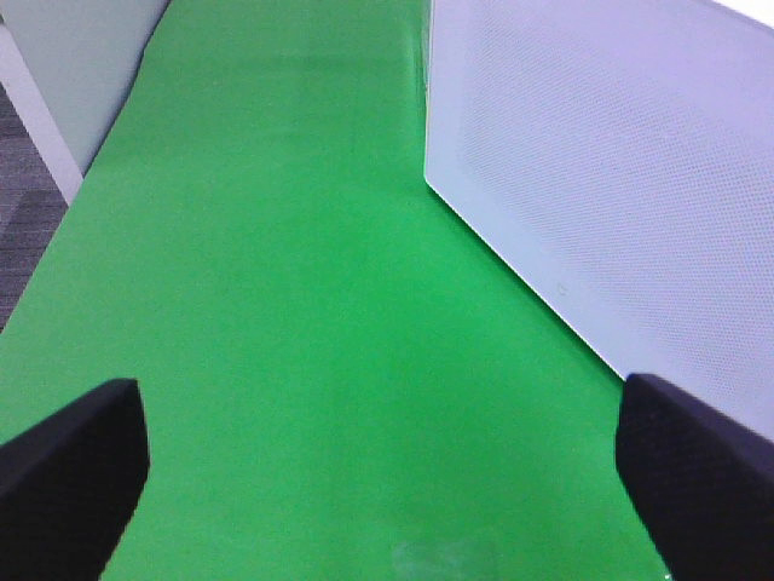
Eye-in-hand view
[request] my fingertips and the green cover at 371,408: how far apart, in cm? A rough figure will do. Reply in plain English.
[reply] From the end effector fingertips to the green cover at 371,408 it is 29 cm.
